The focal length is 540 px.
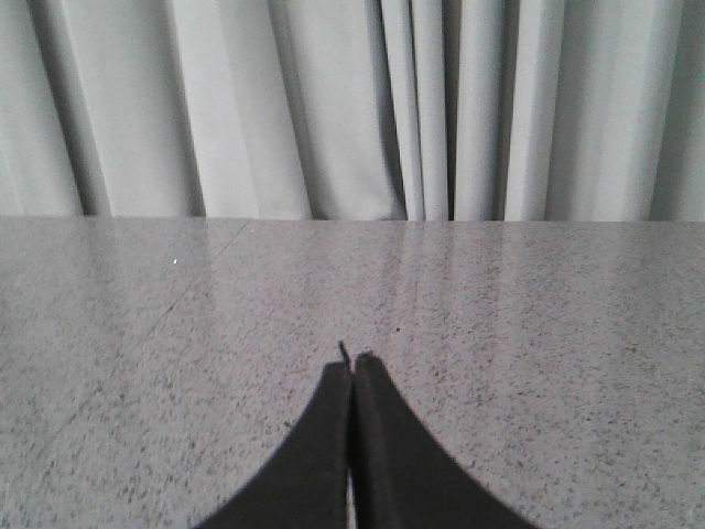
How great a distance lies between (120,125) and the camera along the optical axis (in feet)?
2.105

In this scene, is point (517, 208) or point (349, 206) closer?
point (517, 208)

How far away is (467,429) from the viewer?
0.292m

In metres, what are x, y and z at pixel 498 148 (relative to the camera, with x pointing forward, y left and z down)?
(0.623, -0.163, -0.121)

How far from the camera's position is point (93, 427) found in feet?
0.986

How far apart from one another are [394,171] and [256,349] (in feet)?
1.183

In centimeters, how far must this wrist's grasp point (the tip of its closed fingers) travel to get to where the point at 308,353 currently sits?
25.5

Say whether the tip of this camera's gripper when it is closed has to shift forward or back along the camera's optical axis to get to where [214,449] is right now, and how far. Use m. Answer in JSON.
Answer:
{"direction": "forward", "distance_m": 0.165}

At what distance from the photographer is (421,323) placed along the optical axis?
402mm

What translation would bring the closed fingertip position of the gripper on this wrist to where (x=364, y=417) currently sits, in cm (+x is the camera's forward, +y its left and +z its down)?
(-2.9, -0.1, -0.5)

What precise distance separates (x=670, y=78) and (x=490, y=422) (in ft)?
1.492

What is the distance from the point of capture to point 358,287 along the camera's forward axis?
1.523ft

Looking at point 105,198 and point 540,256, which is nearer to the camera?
point 540,256

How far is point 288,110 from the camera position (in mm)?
627

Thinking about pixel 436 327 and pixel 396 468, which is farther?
pixel 436 327

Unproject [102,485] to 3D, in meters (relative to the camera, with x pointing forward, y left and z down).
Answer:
(0.261, 0.121, 0.111)

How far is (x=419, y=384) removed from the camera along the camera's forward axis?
33.1 centimetres

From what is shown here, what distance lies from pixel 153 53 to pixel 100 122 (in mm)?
103

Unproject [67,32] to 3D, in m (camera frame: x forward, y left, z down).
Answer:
(0.594, 0.315, -0.241)

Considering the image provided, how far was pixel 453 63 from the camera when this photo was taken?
0.595 meters

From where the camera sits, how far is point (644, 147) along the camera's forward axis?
23.01 inches

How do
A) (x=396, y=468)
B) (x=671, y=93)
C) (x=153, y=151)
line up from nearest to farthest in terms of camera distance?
(x=396, y=468), (x=671, y=93), (x=153, y=151)

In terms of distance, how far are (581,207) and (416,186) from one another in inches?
7.64

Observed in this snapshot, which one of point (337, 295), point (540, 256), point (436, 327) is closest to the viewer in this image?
point (436, 327)

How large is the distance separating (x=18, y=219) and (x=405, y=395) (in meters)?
0.580

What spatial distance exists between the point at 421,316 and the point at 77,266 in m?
0.339

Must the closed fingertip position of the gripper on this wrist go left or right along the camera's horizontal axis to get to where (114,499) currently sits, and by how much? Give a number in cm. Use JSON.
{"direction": "left", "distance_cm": 11.3}
